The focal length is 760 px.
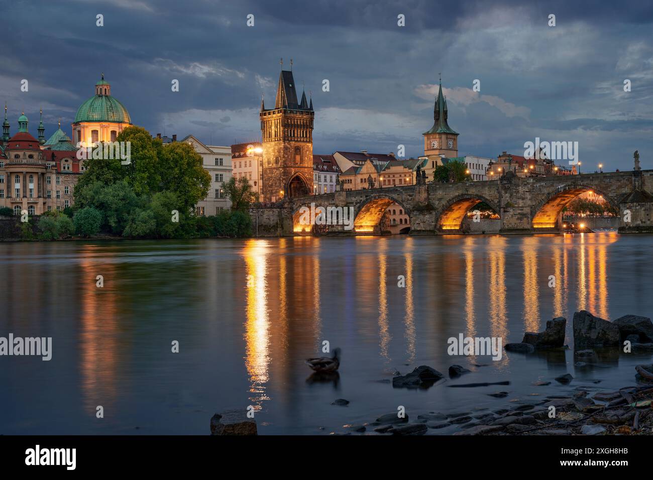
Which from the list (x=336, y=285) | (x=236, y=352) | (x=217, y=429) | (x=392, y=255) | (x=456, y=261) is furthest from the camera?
(x=392, y=255)

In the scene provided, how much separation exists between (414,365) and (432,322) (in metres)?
4.98

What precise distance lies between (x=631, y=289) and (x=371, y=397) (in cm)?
1537

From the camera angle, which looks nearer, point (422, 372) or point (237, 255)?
point (422, 372)

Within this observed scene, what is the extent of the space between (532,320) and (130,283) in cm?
1608

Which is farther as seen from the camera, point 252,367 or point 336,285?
point 336,285

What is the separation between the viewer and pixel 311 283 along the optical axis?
89.1 feet

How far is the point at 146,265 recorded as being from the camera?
38.3 m

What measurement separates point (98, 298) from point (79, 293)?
5.65 ft

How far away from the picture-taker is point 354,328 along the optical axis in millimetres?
15586

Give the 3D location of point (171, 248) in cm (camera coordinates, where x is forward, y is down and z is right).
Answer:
(6181, 67, -1253)

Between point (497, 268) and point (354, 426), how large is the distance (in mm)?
25859

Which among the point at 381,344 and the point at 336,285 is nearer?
the point at 381,344

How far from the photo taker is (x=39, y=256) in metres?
48.9

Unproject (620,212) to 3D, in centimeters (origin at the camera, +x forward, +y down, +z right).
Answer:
(7881, -282, 3033)

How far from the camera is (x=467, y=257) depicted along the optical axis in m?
42.5

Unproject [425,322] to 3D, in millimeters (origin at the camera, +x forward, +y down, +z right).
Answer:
(16312, 1764, 2117)

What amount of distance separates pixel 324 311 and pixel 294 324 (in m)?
2.46

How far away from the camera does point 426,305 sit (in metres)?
19.7

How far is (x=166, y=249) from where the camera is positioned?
58.6 metres

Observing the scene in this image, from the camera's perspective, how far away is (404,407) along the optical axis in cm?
894

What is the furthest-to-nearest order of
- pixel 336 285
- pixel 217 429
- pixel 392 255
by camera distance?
1. pixel 392 255
2. pixel 336 285
3. pixel 217 429

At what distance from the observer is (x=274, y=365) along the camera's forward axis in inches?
457
